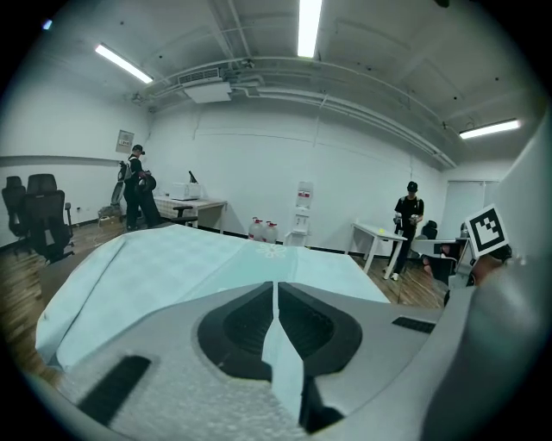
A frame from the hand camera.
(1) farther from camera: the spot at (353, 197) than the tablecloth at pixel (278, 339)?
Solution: yes
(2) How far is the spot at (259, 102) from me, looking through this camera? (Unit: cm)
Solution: ~210.7 centimetres
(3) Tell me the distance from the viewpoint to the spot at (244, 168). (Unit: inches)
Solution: ~92.5 inches
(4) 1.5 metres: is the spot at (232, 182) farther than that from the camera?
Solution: yes
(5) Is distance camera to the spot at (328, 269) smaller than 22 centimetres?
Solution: no
